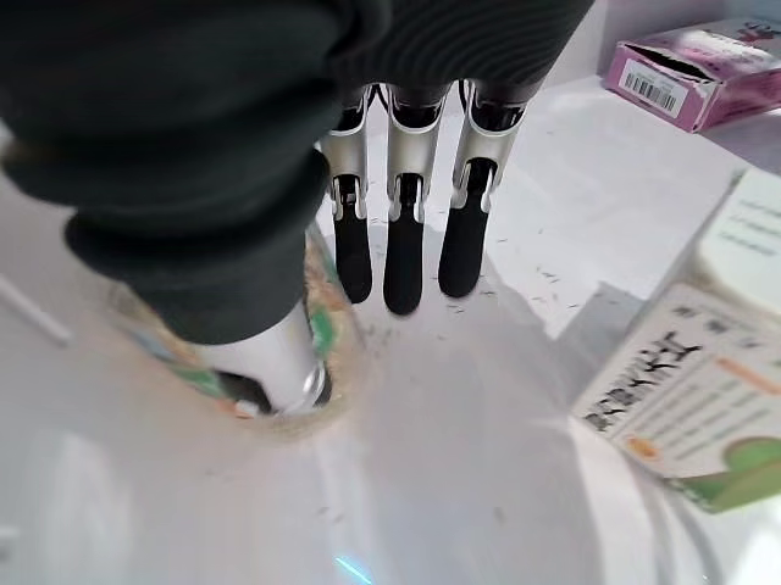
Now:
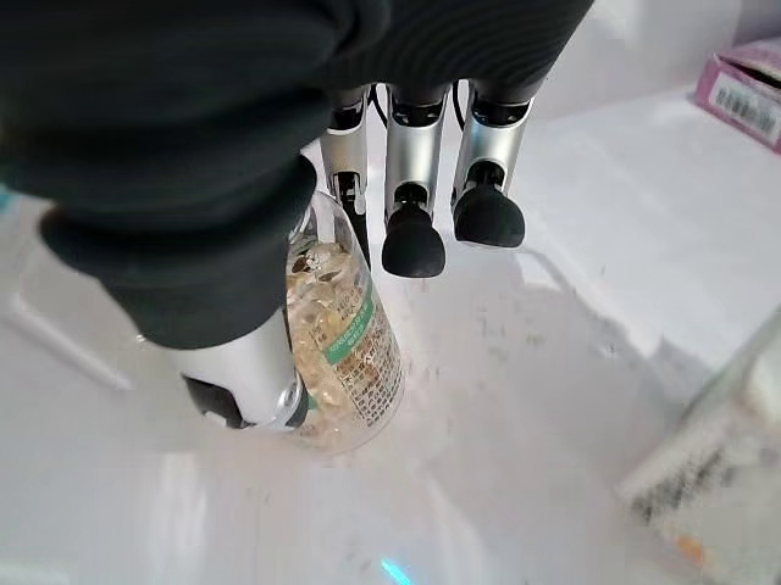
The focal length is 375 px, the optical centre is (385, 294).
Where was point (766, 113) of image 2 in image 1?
[668, 93]
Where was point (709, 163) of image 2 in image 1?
[624, 137]
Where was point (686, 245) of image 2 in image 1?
[610, 205]
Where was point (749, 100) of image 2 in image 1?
[653, 82]
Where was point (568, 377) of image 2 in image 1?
[519, 323]
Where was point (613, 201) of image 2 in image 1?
[545, 172]
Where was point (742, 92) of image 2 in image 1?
[647, 75]
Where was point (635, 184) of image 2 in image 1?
[563, 157]
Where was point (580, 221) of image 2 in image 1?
[518, 189]
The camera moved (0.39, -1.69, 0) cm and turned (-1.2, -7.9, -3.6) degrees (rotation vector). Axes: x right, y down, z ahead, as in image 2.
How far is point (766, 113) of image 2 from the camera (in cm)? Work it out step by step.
In image 1: (668, 93)
Lens distortion: small
Corrected for the turn = (668, 93) rotated by (1.2, 7.9, 3.6) degrees = (779, 78)
Disparity in y = 78 - 113 = -35 px
Pixels from centre = 78 - 294 = -216 px
Depth = (focal length · move down - pixels from centre · move ahead) / disparity = (375 · (-1.69) - (-216) · 0) / (-35) = (-633.75 - 0) / (-35) = -633.75 / (-35) = 18.1 cm
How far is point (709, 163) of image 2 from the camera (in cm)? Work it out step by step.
In image 1: (624, 137)
Lens distortion: small
Corrected for the turn = (624, 137) rotated by (1.2, 7.9, 3.6) degrees = (718, 129)
Disparity in y = 129 - 163 = -34 px
Pixels from centre = 129 - 294 = -165 px
Depth = (focal length · move down - pixels from centre · move ahead) / disparity = (375 · (-1.69) - (-165) · 0) / (-34) = (-633.75 - 0) / (-34) = -633.75 / (-34) = 18.6 cm
